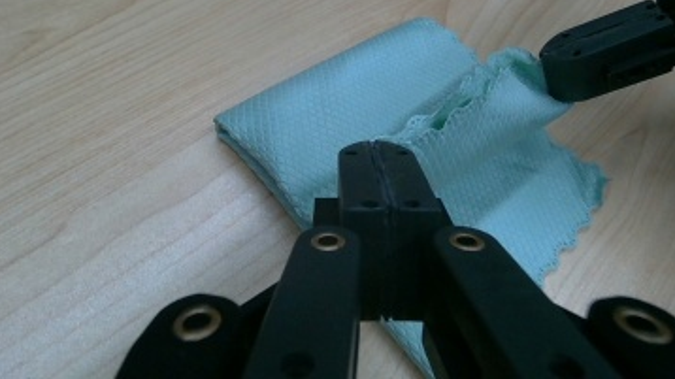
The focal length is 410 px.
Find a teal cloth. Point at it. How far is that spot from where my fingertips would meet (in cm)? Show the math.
Where the fingertips would meet: at (366, 180), depth ≈ 11.4 cm
Teal cloth: at (408, 91), depth ≈ 18.8 cm
Forward = object depth − fingertip depth = 18.8 − 11.4 = 7.4 cm
Right of the fingertips ≈ 2.5 cm
Down from the fingertips ≈ -3.6 cm
Total distance = √(forward² + right² + down²) = √(7.4² + 2.5² + (-3.6)²) = 8.6 cm
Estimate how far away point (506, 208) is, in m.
0.17
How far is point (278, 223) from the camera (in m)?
0.15
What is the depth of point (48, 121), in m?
0.16
